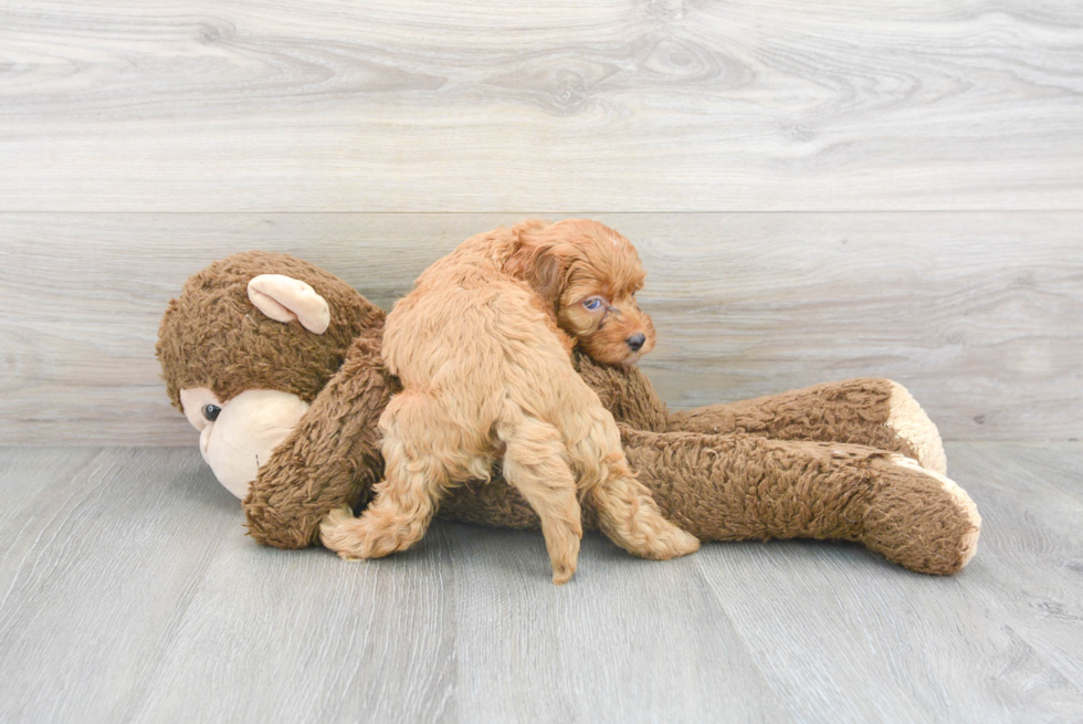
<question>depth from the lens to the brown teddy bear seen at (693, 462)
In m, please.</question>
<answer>0.905</answer>
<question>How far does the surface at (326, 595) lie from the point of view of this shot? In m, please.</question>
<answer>0.837</answer>
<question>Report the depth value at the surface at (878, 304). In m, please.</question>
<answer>1.144</answer>
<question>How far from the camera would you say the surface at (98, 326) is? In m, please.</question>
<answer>1.112</answer>
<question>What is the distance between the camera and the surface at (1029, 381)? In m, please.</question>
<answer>1.183</answer>
